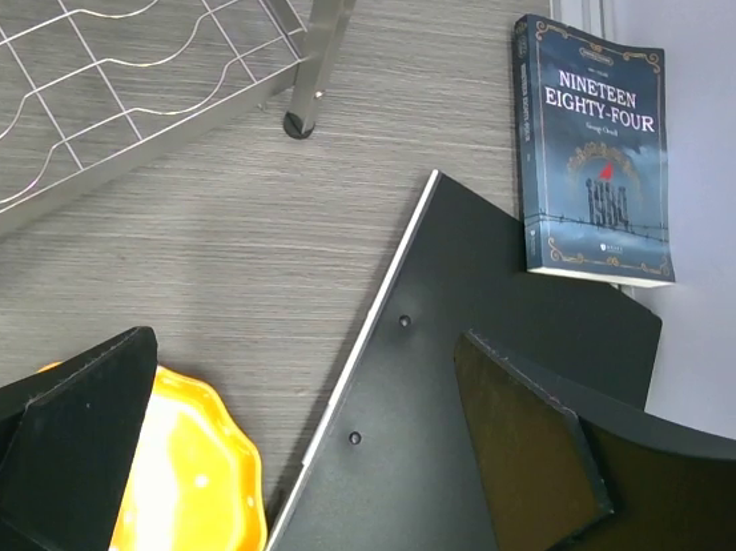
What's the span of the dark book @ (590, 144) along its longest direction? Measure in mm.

209 mm

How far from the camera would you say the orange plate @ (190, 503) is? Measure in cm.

33.3 cm

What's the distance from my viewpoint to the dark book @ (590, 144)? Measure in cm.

41.4 cm

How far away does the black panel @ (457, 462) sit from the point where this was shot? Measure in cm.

36.4 cm

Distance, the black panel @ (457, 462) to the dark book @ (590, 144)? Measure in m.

0.270 m

